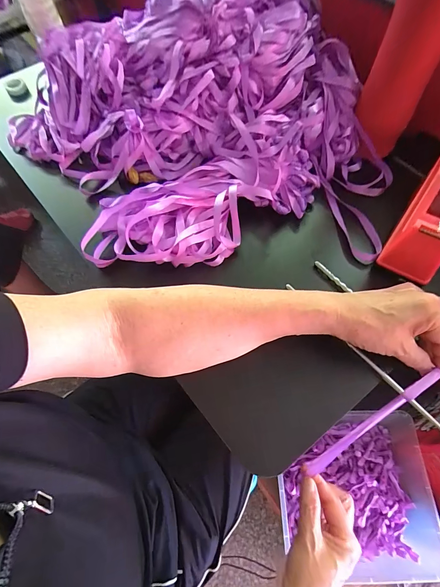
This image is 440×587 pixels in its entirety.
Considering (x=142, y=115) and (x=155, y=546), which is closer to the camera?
(x=155, y=546)

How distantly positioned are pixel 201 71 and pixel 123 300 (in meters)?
0.336

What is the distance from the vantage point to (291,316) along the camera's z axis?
269 mm

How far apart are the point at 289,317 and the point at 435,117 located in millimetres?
414

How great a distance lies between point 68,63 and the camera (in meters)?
0.504

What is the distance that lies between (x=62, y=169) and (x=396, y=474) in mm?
868

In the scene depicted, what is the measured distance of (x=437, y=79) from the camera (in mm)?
422

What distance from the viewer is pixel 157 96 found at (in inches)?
17.01

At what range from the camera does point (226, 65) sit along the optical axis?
0.425 m

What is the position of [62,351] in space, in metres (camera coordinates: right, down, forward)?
(-0.132, 0.052, 0.229)

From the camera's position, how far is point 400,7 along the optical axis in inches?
14.85

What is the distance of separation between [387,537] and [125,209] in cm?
79.3

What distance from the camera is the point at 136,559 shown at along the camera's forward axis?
0.222 metres

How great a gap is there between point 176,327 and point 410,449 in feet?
2.077

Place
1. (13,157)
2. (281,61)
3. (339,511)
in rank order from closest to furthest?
(339,511) < (281,61) < (13,157)

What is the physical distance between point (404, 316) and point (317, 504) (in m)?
0.199

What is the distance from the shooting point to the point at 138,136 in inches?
16.86

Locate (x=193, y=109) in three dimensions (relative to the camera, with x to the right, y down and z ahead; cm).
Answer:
(-3.7, -23.1, 42.8)

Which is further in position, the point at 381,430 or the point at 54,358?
the point at 381,430

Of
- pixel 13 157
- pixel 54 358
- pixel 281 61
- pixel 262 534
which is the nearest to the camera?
pixel 54 358

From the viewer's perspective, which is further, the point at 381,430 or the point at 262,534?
the point at 262,534

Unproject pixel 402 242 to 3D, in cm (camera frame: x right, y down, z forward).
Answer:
(19.7, -4.7, 32.7)

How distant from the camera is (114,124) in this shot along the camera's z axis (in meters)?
0.456
